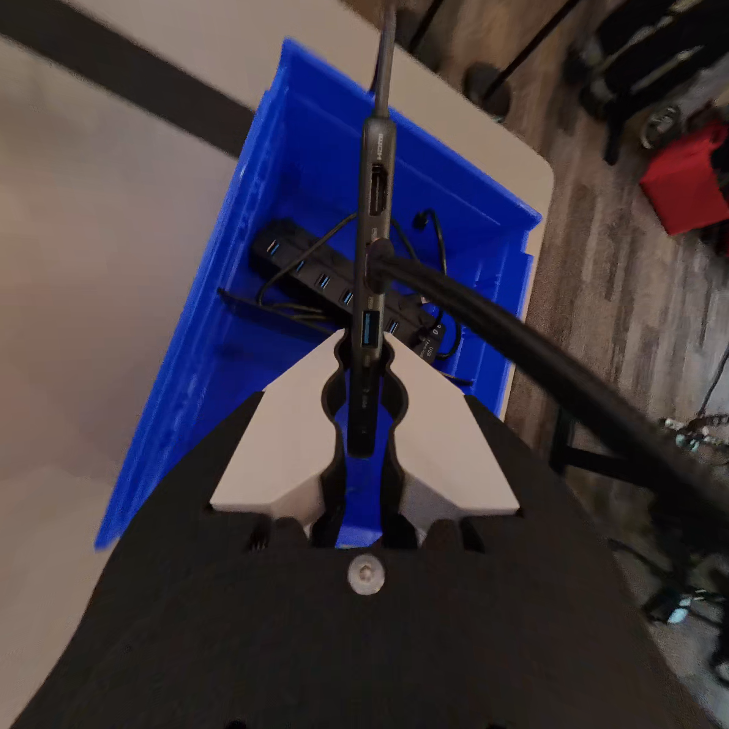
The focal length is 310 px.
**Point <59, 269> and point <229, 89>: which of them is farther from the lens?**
point <229, 89>

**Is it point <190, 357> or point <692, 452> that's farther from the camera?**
point <692, 452>

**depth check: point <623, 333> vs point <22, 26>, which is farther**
point <623, 333>

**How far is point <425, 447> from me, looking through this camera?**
approx. 0.077 m

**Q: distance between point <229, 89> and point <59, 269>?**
approx. 0.194 m

